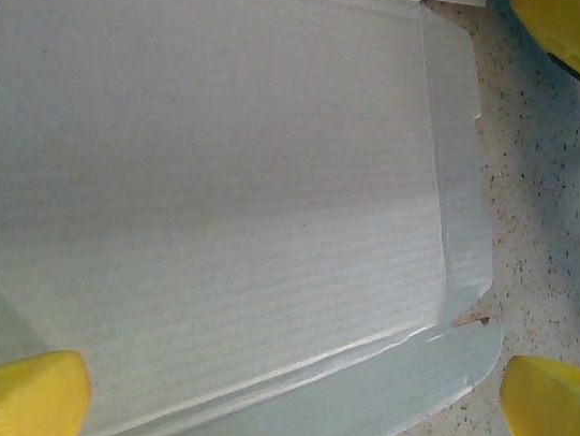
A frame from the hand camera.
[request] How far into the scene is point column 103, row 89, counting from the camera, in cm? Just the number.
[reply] 10.1
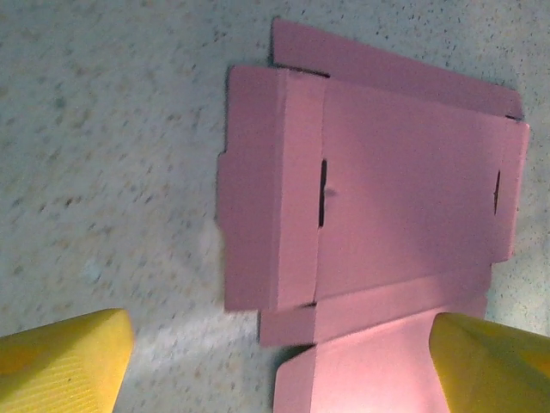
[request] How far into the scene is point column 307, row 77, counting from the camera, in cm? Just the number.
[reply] 18.6
